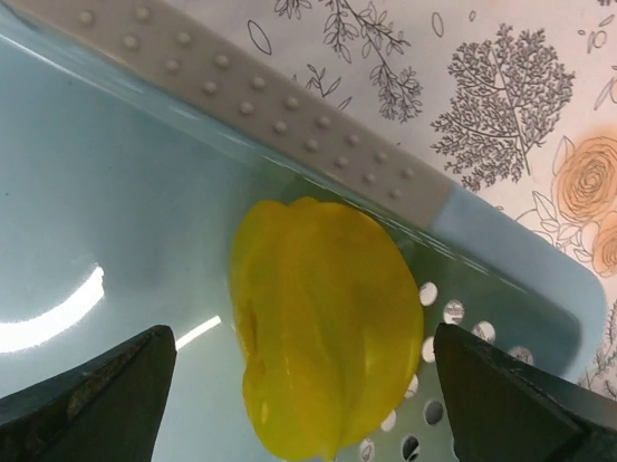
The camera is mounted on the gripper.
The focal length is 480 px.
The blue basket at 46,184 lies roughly 9 centimetres from the fingertips.
